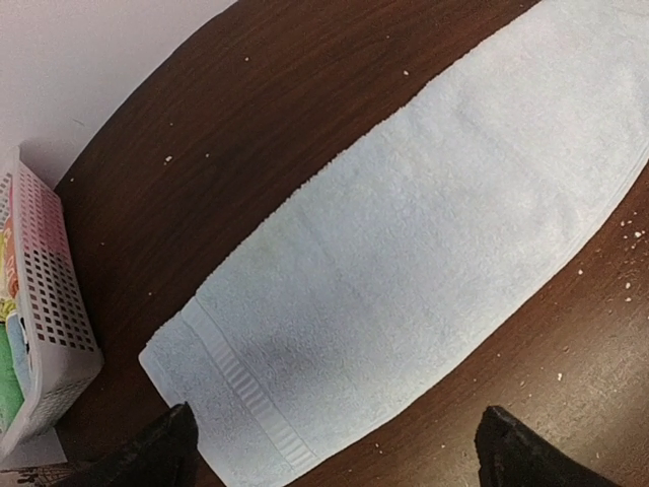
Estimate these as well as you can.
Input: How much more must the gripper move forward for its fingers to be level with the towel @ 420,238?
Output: 0.147 m.
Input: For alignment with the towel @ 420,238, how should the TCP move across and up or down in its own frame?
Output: Right 0.056 m, up 0.003 m.
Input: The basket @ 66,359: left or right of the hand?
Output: Left.
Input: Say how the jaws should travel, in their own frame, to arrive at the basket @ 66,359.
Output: Left 0.244 m, down 0.097 m, forward 0.109 m.
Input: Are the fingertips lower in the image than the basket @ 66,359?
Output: Yes.
